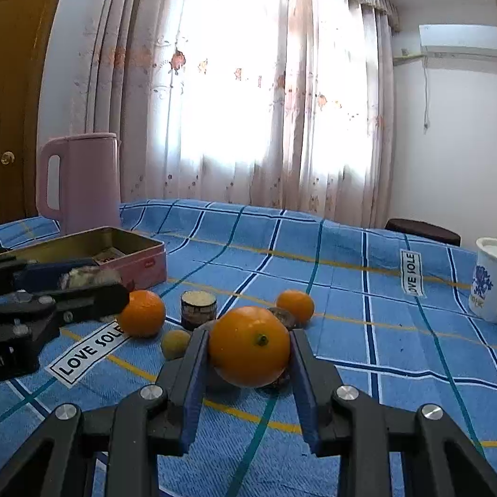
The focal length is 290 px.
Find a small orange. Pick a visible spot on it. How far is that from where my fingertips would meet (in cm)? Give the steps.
Where the fingertips would meet: at (248, 342), depth: about 12.9 cm
Small orange: at (296, 302), depth: about 27.9 cm
Ahead = object depth - fingertip depth = 27.9 - 12.9 = 15.0 cm
Right of the fingertips: about 4.8 cm
Down from the fingertips: about 0.3 cm
Straight-line distance = sqrt(ahead^2 + right^2 + down^2) = sqrt(15.0^2 + 4.8^2 + 0.3^2) = 15.8 cm
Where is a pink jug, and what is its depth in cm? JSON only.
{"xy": [89, 158], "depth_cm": 48.1}
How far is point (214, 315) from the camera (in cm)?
27.2
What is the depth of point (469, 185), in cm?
178.5
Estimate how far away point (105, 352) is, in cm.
21.6
